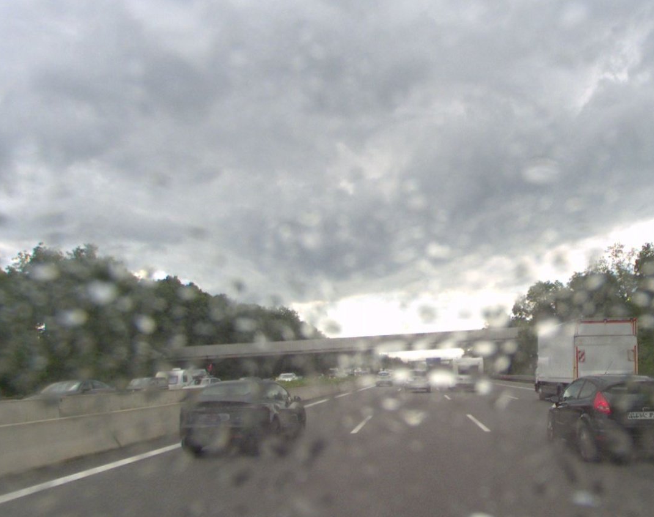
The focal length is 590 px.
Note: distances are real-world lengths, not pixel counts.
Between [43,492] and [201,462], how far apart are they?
2249 mm

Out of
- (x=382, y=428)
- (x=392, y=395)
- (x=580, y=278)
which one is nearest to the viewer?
(x=382, y=428)

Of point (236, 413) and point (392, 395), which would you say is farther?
point (392, 395)

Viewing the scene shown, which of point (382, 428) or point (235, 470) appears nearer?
point (235, 470)

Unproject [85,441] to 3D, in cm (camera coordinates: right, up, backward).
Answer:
(-467, -361, -1201)

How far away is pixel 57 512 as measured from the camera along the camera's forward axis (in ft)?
22.1

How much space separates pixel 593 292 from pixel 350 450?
14.2 m

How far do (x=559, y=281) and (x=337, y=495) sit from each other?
57.1 ft

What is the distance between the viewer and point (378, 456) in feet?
33.3

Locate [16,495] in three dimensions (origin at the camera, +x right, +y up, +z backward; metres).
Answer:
(-3.96, -3.07, -7.92)

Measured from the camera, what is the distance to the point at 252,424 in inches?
406

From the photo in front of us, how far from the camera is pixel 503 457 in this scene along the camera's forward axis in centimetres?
952

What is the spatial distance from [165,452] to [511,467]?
542cm

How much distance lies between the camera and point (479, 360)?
135 ft

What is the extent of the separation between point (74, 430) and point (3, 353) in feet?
197

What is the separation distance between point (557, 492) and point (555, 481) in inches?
32.2

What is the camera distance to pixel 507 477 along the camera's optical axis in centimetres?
762

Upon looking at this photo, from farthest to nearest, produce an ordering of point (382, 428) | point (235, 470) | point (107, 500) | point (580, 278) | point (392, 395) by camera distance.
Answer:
point (392, 395), point (580, 278), point (382, 428), point (235, 470), point (107, 500)

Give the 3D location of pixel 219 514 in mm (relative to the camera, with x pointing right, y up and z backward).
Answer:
(-1141, -2720, -6226)

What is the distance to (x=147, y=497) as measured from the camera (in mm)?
7399

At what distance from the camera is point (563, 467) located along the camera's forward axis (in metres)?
8.41

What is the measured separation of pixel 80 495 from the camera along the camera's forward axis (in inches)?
305

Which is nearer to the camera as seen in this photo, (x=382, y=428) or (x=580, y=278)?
(x=382, y=428)
